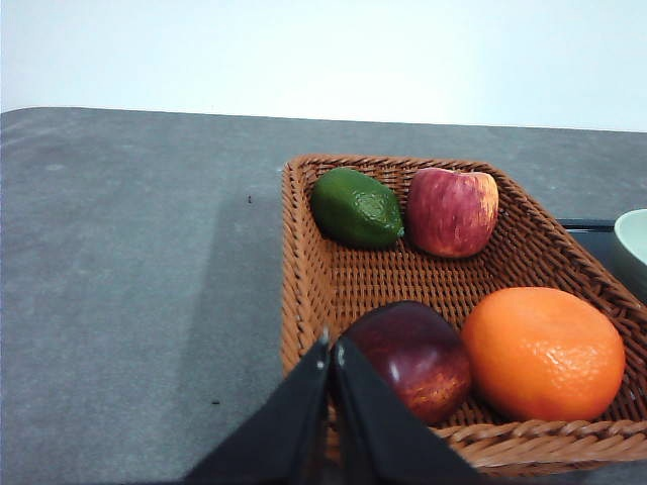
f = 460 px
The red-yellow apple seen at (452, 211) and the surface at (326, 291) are 111 mm apart.
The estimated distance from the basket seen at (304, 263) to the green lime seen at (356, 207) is 104 mm.
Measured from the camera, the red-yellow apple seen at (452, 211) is 338 mm away.
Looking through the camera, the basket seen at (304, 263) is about 263 mm away.
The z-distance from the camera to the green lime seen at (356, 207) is 353 mm.
